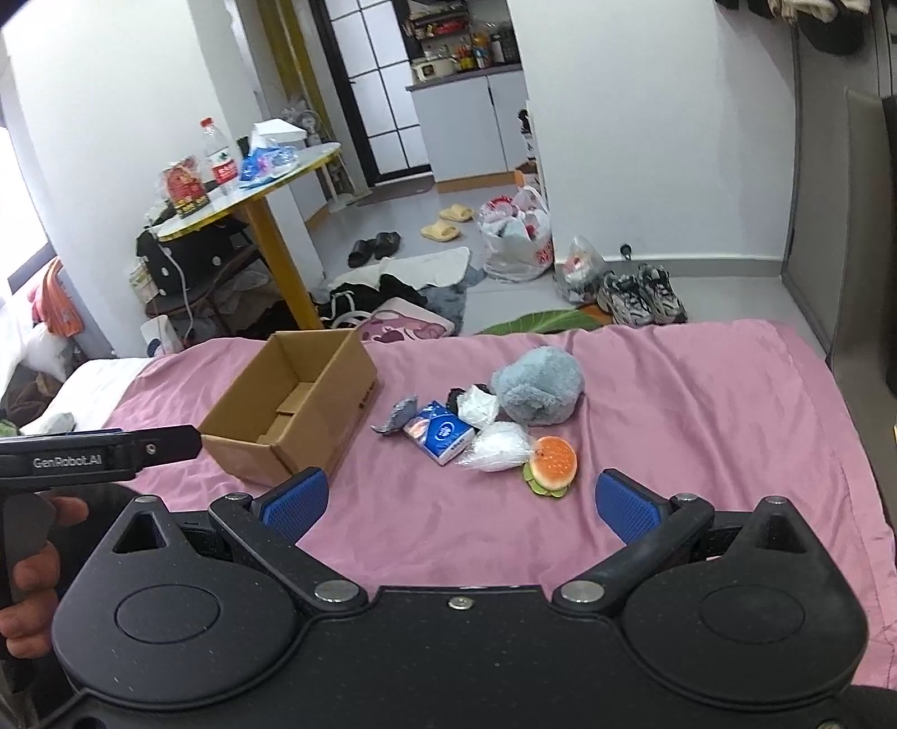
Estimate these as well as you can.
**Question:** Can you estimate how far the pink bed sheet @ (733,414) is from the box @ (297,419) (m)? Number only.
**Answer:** 0.454

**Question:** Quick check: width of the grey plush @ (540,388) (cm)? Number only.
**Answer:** 8.8

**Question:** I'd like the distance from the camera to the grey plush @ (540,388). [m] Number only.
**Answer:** 0.406

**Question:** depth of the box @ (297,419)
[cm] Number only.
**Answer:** 40.3

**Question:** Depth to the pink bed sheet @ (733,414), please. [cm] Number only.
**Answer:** 36.9

